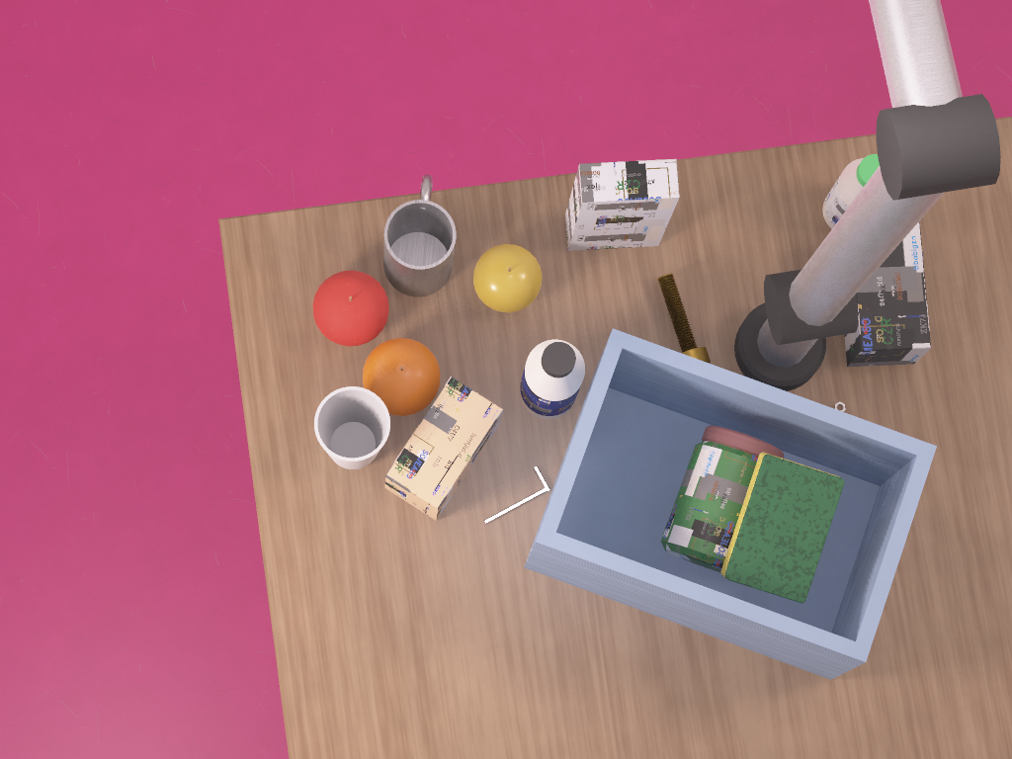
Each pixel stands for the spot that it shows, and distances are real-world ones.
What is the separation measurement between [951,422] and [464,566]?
1.568 feet

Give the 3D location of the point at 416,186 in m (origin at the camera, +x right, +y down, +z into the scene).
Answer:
(-0.117, -0.253, 3.342)

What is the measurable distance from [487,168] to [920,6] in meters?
1.63

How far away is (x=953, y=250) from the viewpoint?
2438 millimetres

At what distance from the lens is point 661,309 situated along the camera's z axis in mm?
2412

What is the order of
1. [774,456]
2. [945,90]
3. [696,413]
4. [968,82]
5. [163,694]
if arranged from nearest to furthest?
1. [945,90]
2. [774,456]
3. [696,413]
4. [163,694]
5. [968,82]

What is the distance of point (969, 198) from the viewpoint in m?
2.45

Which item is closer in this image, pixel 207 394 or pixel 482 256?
pixel 482 256

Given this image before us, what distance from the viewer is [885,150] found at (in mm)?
1741

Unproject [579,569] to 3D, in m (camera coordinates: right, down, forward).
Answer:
(0.065, 0.168, 2.251)

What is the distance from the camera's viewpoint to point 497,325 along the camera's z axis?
7.876ft

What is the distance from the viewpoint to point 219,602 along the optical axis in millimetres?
3219

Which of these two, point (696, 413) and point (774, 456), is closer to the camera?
point (774, 456)

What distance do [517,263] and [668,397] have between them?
0.19m

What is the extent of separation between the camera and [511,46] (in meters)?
3.39

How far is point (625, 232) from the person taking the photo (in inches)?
93.14

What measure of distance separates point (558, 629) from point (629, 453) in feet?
0.58
